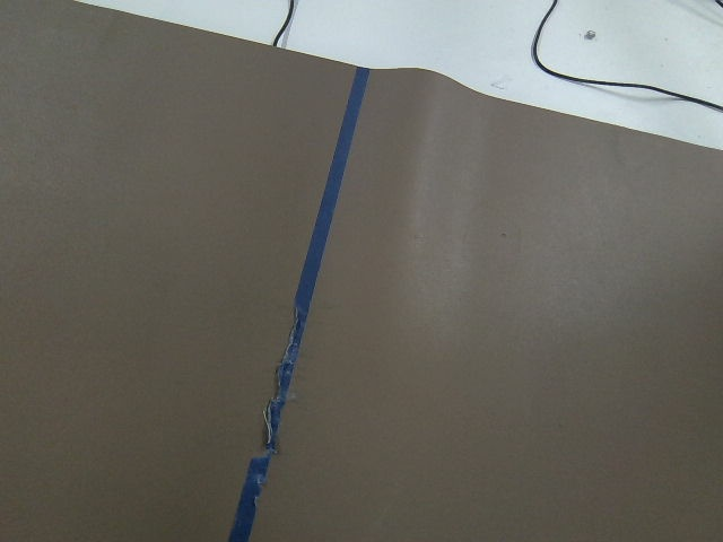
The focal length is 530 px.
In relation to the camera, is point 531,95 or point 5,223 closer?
point 5,223

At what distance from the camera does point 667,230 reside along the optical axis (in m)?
0.371

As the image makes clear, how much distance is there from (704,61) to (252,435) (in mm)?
630

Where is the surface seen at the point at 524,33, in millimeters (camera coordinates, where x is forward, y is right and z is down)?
(577, 179, -265)

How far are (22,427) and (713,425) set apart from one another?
401 mm

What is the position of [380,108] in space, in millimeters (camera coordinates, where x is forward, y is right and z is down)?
(387, 13, -122)

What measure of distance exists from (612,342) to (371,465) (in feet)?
0.566

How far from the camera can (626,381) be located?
326 millimetres

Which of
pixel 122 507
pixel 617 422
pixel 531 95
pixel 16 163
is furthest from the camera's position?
pixel 531 95

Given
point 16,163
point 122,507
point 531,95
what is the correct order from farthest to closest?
point 531,95 > point 16,163 > point 122,507

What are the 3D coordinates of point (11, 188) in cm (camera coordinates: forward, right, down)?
(33.4, -22.4, -5.5)

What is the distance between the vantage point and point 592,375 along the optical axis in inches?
12.80

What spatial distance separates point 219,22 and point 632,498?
1.790 feet

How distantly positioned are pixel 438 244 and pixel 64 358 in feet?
0.773

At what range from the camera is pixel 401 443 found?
11.75 inches

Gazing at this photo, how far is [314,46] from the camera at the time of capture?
0.539 meters

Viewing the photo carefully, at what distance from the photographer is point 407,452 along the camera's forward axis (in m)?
0.297

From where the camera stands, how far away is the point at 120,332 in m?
0.307

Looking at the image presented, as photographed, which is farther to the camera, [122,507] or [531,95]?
[531,95]

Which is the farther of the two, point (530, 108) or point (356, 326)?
point (530, 108)

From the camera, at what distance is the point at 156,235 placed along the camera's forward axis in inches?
13.07

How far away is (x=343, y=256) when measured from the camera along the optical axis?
33.9cm

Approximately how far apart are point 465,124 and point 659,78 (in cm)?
32.5
